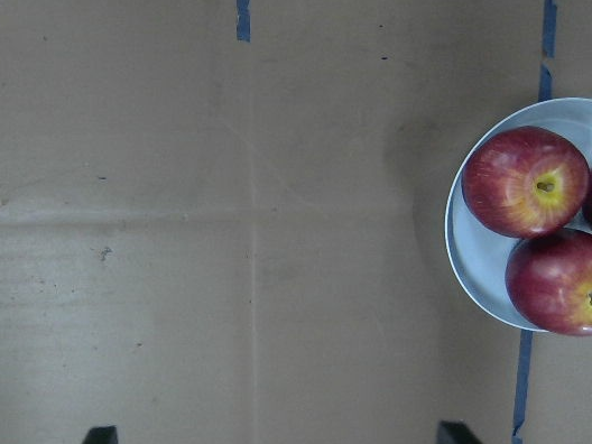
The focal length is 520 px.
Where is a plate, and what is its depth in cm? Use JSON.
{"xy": [478, 251], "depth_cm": 41.4}
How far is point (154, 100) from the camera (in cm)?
40.0
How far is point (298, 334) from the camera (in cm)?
43.5
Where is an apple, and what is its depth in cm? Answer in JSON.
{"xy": [526, 181], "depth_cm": 34.5}
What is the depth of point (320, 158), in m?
0.410
